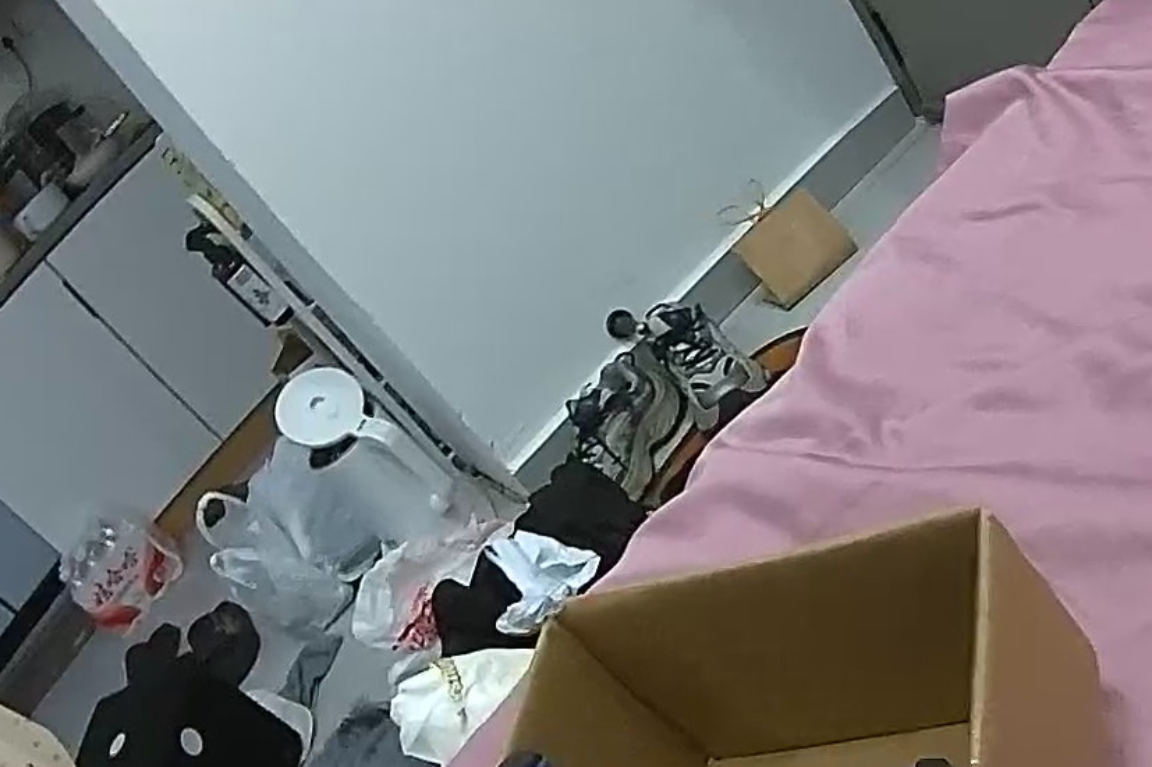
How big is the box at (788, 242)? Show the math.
True span ≈ 12.8 cm
Opposite edges: (762, 211), (820, 280)
Apparent span = √((820 - 762)² + (280 - 211)²) = 90 px
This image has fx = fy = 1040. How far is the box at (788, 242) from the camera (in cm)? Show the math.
Depth = focal length · true span / apparent span = 1040 · 12.8 / 90 = 147.9 cm
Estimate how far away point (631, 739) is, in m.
0.328
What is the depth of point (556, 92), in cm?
124.0
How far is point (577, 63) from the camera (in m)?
1.243
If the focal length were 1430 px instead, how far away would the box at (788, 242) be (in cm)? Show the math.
Depth = focal length · true span / apparent span = 1430 · 12.8 / 90 = 203.4 cm
